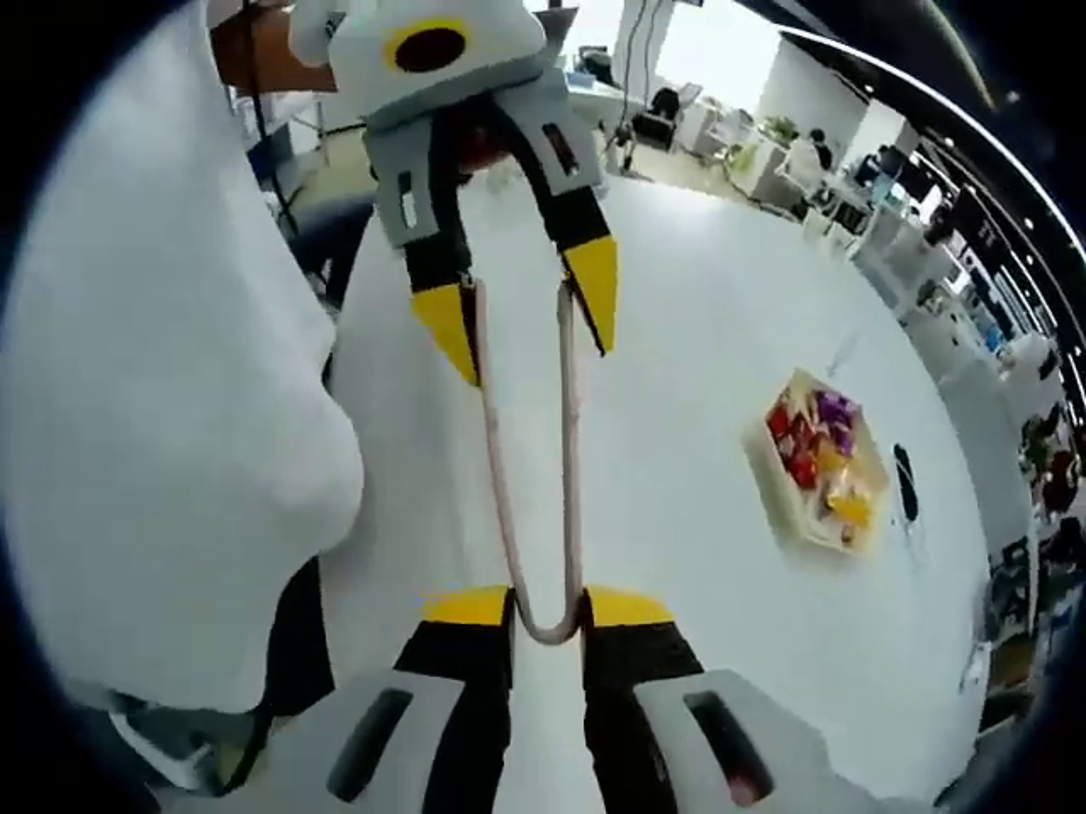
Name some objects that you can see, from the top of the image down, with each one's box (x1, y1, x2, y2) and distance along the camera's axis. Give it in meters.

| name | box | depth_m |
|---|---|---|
| purple wrapped candy | [814, 390, 859, 427] | 0.311 |
| red wrapped candy | [767, 402, 791, 441] | 0.293 |
| red wrapped candy | [789, 412, 814, 451] | 0.298 |
| purple wrapped candy | [828, 424, 854, 458] | 0.304 |
| yellow wrapped candy | [816, 436, 850, 473] | 0.274 |
| red wrapped candy | [787, 451, 818, 492] | 0.276 |

